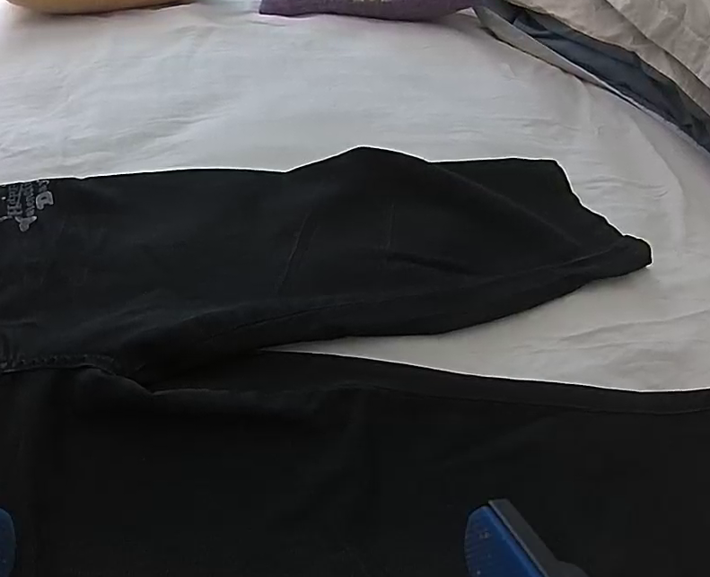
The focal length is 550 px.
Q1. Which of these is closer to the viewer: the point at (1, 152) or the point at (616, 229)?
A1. point at (1, 152)

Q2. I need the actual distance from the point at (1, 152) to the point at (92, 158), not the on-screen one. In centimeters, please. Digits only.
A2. 10.1

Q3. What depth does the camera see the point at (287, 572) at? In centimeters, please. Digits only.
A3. 23.0

